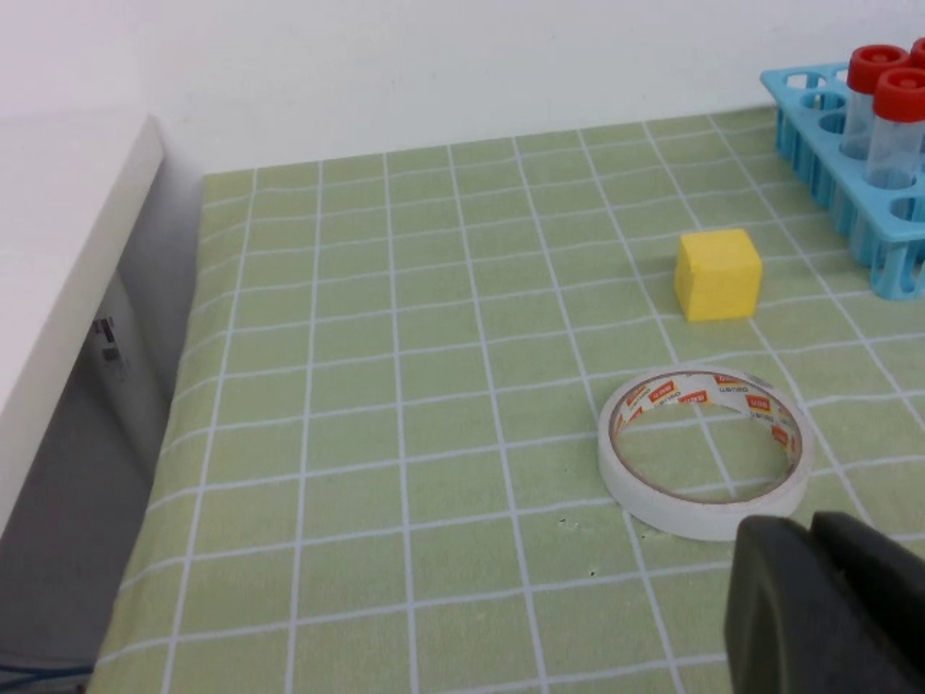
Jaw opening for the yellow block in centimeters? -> 5.0 centimetres
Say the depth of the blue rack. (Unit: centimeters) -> 48.8 centimetres
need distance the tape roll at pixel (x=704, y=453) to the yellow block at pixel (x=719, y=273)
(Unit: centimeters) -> 11.2 centimetres
